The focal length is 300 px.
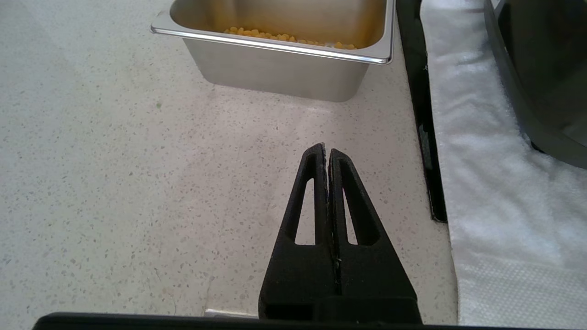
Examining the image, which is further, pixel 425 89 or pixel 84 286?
pixel 425 89

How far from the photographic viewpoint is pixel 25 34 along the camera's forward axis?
429 mm

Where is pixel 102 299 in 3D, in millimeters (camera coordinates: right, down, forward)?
(-160, 107, 245)

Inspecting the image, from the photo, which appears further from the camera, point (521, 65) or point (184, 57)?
point (184, 57)

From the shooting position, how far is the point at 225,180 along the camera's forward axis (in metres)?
0.30

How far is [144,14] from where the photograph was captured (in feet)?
1.50

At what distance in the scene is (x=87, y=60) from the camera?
400 mm

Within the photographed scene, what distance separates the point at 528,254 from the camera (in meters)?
0.26

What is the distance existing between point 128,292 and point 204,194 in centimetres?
10.4

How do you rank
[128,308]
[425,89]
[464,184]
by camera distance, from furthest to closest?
[425,89]
[464,184]
[128,308]

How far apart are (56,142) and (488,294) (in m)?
0.46

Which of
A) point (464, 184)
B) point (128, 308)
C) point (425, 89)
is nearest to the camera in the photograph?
point (128, 308)

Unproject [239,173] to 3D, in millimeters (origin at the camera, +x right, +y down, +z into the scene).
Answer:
(-57, 3, 305)

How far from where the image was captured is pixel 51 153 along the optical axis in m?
0.32

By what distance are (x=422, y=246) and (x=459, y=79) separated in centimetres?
22.8

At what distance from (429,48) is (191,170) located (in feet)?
1.15

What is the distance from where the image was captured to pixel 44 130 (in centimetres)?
33.7

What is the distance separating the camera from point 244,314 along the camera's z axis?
9.57 inches

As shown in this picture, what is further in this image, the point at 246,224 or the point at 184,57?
the point at 184,57

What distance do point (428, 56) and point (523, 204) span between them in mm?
220

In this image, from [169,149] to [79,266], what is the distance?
13.6cm

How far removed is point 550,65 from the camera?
268 mm

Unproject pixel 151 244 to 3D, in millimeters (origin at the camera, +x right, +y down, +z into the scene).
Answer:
(-131, 67, 268)
